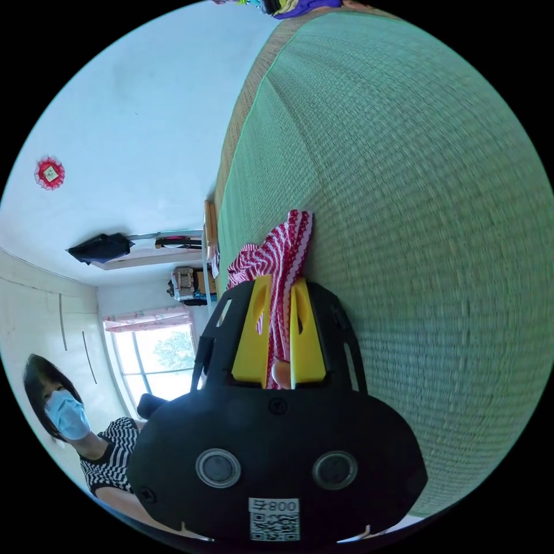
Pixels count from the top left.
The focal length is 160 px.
Q1. depth of the point at (x=210, y=227)
Measure in m. Digits only.
A1. 1.115

Q2. Checking: how far is the point at (x=258, y=236) from my camera right now? Measure in m. Digits only.
A2. 0.334

Q3. What is the depth value of the point at (x=172, y=242)? Measure in m. Digits only.
A3. 1.651

Q4. which is nearer, the point at (x=266, y=210) or the point at (x=255, y=242)
A4. point at (x=266, y=210)

Q5. Quick one: depth of the point at (x=163, y=198)? Measure in m. Digits only.
A5. 1.031

Q6. I need to know if the point at (x=242, y=182) is closer than 0.26m to the camera.
A6. No.

Q7. Could you work out the distance between the point at (x=258, y=236) and the point at (x=210, y=227)? Measure in m. Digits only.
A7. 0.970

